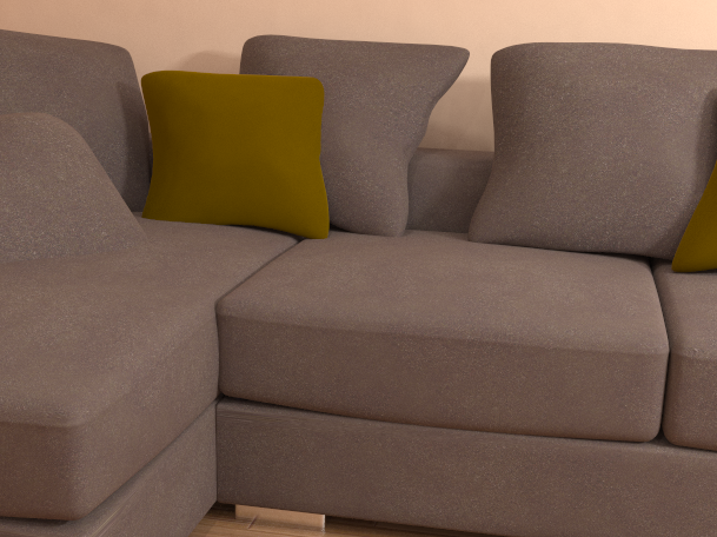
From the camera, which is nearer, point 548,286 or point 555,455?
point 555,455

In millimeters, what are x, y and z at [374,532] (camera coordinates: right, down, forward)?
(39, 622, 2431)

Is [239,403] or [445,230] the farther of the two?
[445,230]

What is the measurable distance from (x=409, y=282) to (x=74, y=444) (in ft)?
3.08

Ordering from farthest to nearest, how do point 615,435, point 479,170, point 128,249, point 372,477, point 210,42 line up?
point 210,42 > point 479,170 > point 128,249 > point 372,477 > point 615,435

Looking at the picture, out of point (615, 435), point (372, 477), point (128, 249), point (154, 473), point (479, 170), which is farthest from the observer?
point (479, 170)

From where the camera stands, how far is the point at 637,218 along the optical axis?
2.78m

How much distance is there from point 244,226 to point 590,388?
1256 mm

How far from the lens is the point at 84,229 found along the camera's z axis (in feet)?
8.46

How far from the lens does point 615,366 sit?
7.11 feet

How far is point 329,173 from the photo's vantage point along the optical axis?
3076 millimetres

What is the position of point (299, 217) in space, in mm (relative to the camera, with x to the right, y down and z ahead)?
(-167, -145, 2988)

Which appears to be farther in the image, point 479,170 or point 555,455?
point 479,170

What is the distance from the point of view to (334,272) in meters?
2.52

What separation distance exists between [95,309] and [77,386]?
1.20 feet

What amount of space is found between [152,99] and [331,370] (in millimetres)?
1240

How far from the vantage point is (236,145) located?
300cm

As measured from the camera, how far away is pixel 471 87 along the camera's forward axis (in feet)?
11.6

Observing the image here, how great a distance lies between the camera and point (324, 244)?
9.51 ft

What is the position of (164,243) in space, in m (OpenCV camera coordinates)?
(-0.50, -0.06, 2.72)

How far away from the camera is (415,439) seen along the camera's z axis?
2307 mm

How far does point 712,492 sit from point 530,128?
1.17 metres

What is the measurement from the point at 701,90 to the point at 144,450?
180 centimetres
